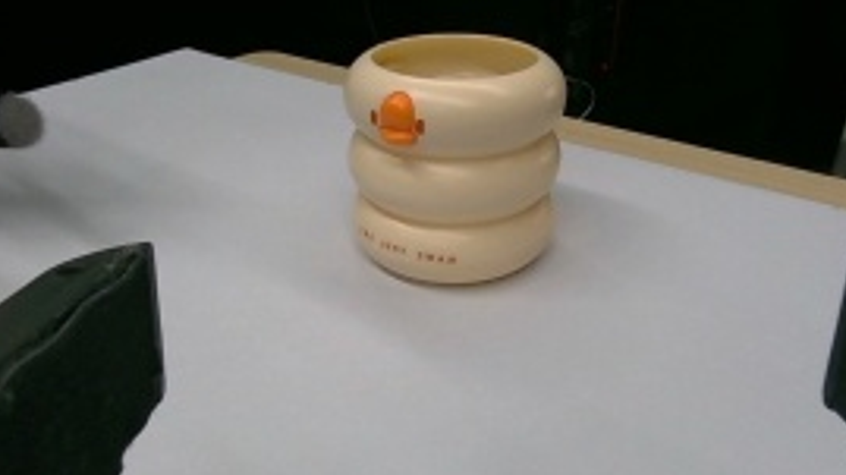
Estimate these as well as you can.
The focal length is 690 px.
gripper opening for the cup near (454, 95) (inches): 3.7
the cup near (454, 95) camera distance (inches): 10.9
